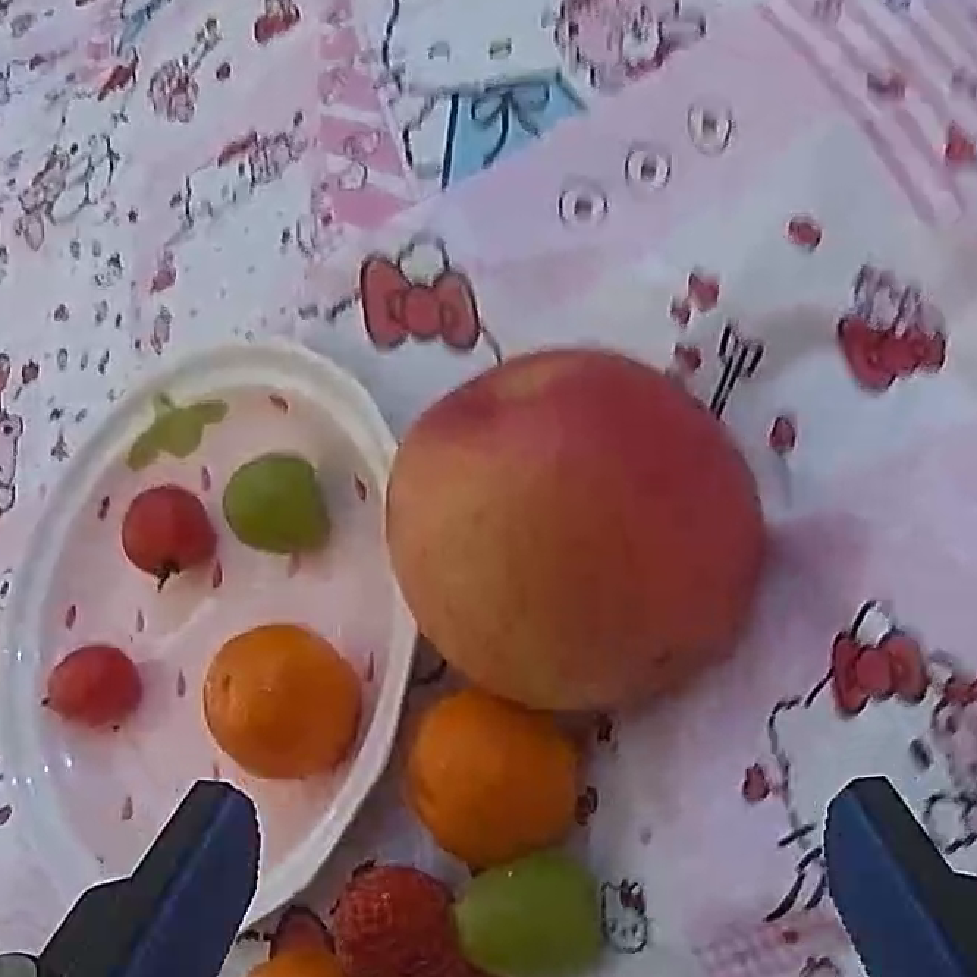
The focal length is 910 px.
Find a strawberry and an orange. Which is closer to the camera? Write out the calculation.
Strawberry: at (393, 914), depth: about 19.7 cm
Orange: at (279, 696), depth: about 22.9 cm
Comparison: 19.7 < 22.9
Answer: strawberry
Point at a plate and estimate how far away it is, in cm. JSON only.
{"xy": [100, 788], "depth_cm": 29.0}
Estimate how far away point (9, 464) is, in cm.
35.1
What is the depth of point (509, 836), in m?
0.195
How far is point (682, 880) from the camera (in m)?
0.185
